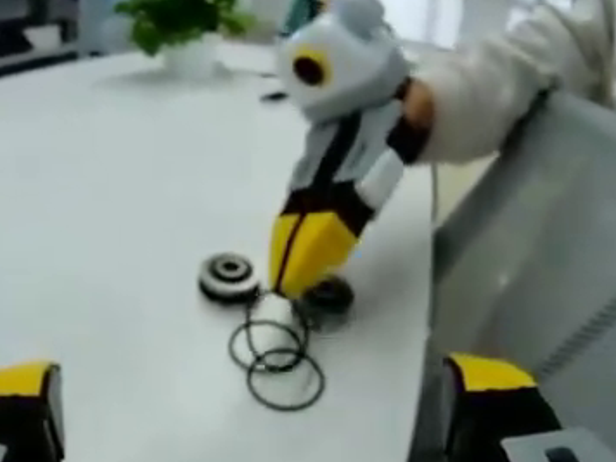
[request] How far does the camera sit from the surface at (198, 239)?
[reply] 11.7 in
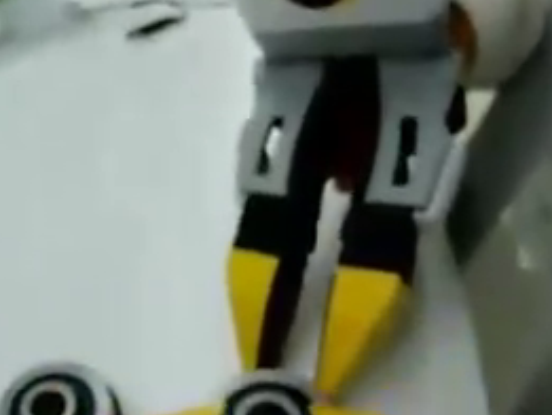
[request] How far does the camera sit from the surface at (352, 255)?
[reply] 5.6 in
